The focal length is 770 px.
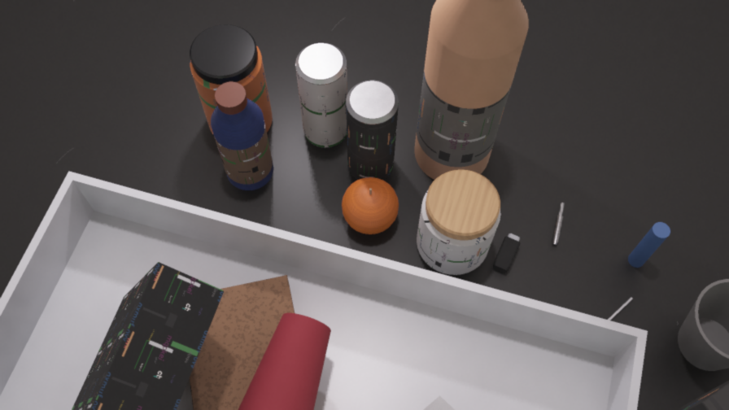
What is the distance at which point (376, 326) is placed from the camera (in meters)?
0.799

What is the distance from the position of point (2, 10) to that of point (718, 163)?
0.907 m

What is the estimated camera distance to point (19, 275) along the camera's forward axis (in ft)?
2.445

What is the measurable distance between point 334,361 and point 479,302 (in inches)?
6.27

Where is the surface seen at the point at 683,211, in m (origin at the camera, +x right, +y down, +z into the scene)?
(0.359, 0.007, 0.864)

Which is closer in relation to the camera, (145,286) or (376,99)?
(145,286)

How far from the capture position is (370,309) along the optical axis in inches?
31.77

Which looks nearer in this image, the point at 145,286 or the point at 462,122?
the point at 145,286

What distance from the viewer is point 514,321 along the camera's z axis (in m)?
0.780

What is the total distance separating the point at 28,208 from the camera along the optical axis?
861 mm

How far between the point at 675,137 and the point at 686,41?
147 millimetres

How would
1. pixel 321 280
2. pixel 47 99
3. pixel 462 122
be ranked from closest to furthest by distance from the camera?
pixel 462 122 → pixel 321 280 → pixel 47 99

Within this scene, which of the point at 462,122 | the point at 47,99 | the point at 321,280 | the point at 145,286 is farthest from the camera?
the point at 47,99

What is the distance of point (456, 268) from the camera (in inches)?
31.67

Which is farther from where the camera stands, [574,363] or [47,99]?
[47,99]

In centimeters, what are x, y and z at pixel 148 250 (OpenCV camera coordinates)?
(-23.6, 4.9, 83.6)

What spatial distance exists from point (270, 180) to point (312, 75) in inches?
6.01

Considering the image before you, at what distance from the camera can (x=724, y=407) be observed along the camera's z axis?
1.892 ft

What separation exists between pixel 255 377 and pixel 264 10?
1.659 feet

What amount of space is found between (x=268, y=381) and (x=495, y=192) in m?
0.283

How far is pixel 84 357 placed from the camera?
782 millimetres

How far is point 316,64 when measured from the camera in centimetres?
78.7

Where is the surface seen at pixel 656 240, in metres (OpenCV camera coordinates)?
(0.294, 0.036, 0.770)
